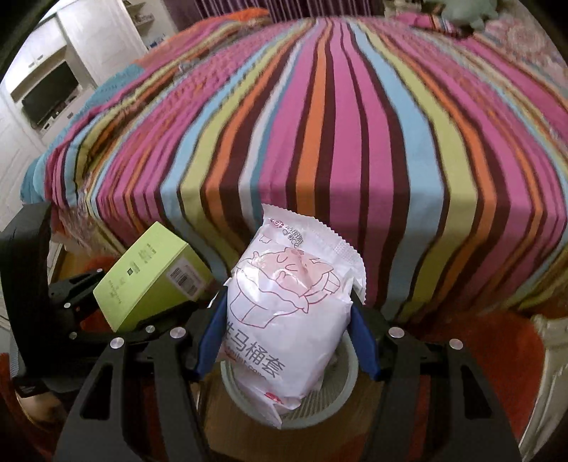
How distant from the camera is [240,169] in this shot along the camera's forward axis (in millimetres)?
224

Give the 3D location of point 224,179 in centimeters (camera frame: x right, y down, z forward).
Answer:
(-6.7, -6.0, 22.2)

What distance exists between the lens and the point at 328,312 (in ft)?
0.31

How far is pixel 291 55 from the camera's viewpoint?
396 mm

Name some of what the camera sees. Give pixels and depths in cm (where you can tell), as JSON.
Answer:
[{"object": "white plastic packet", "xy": [291, 302], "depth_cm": 9.5}, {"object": "striped bedspread", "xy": [355, 124], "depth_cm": 21.6}, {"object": "grey bin", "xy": [320, 402]}]

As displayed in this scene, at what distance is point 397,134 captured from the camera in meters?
0.20

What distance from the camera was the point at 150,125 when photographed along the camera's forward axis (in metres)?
0.38

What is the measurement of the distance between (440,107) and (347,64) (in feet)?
0.68

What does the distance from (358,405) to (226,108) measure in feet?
2.48

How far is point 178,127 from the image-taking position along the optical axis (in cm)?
32.3

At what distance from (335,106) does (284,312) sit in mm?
257

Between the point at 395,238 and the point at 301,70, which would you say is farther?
the point at 301,70

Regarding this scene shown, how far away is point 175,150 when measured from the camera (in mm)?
282

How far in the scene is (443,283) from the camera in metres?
0.19

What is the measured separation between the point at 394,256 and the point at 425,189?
0.07 meters

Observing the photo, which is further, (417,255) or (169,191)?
(169,191)

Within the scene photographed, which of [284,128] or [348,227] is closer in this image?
[348,227]

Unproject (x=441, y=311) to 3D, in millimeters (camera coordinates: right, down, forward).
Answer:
(223, 110, 242)
